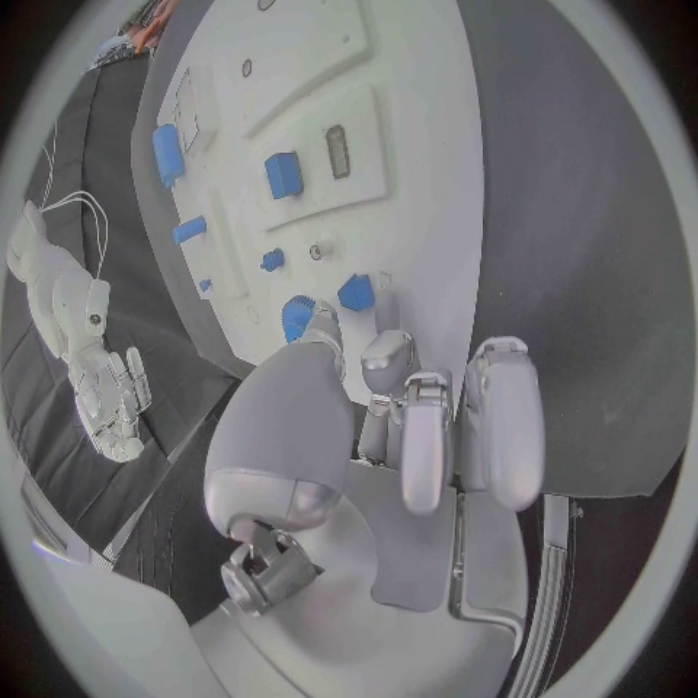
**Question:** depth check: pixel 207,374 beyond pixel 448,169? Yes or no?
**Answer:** yes

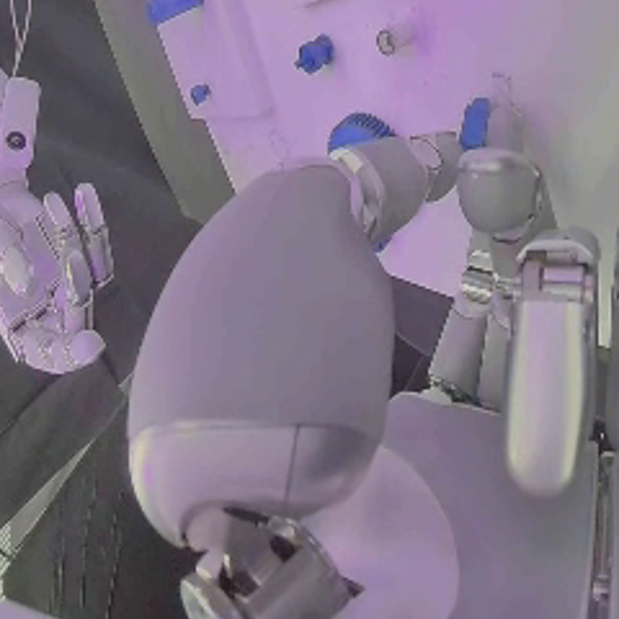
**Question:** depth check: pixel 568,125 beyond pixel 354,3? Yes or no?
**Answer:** no

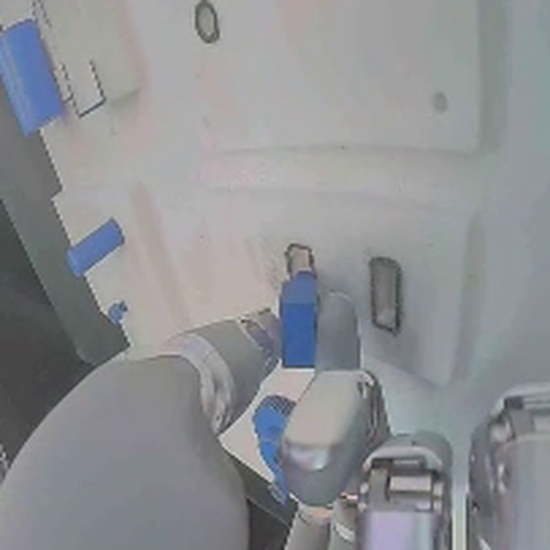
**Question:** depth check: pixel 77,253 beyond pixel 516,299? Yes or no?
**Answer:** yes

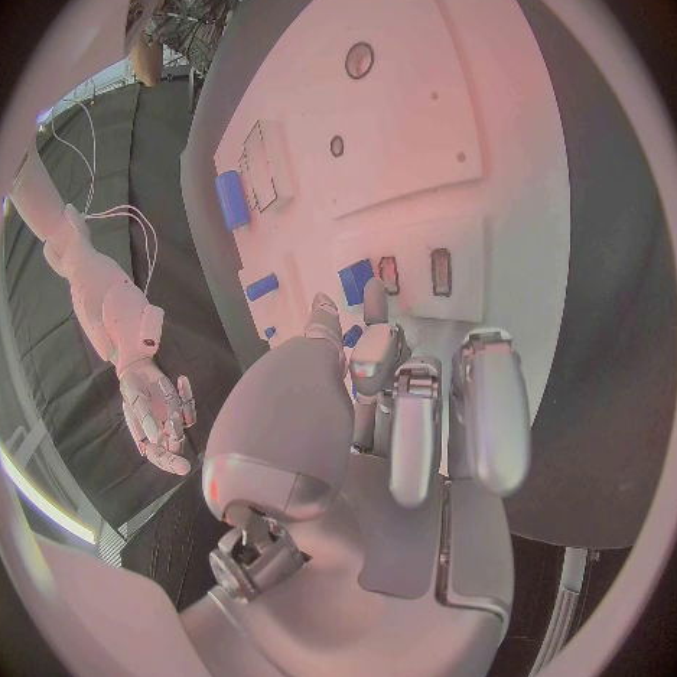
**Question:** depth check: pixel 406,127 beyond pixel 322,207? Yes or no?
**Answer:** no

